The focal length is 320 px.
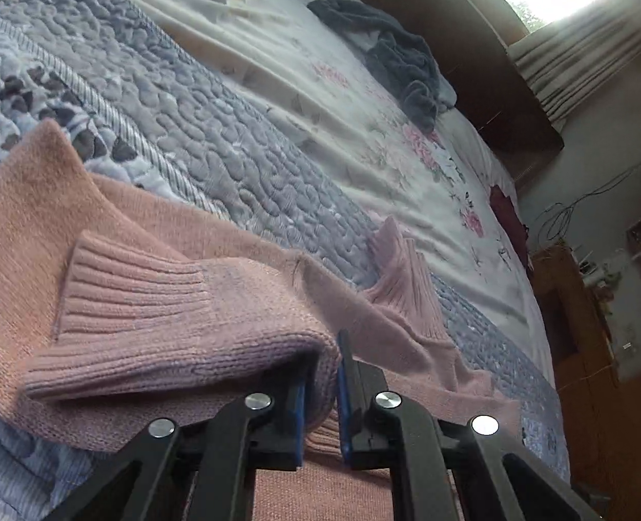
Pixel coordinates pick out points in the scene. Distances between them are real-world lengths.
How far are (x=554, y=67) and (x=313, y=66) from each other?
4.906ft

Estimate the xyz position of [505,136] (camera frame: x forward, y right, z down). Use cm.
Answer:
(137.7, 98.9, -66.0)

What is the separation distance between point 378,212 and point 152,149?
1.038 ft

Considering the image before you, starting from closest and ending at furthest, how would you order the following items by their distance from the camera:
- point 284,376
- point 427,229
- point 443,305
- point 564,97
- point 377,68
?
point 284,376, point 443,305, point 427,229, point 377,68, point 564,97

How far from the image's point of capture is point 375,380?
8.8cm

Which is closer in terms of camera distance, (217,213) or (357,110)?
(217,213)

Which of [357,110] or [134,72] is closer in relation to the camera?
[134,72]

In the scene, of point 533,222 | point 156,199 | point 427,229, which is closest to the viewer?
point 156,199

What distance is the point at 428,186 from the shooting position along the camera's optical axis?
0.65 metres

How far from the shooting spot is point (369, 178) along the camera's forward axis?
43.6cm

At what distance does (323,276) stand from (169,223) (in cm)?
13.5

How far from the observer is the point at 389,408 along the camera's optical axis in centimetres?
7.1

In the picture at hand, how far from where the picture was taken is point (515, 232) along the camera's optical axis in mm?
1122

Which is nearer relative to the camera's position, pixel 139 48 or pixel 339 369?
pixel 339 369

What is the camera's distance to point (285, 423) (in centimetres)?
6.9

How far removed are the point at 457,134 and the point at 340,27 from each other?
62.9 centimetres

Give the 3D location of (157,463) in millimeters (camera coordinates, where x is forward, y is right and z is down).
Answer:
(49, -34, 42)

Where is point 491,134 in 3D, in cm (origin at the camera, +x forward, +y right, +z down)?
(138.6, 89.8, -66.1)

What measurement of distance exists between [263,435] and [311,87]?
0.51 metres

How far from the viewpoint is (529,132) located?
4.367ft

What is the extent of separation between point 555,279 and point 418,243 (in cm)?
193.2

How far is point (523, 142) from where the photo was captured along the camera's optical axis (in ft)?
4.50

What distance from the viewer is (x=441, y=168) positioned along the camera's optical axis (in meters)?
0.76
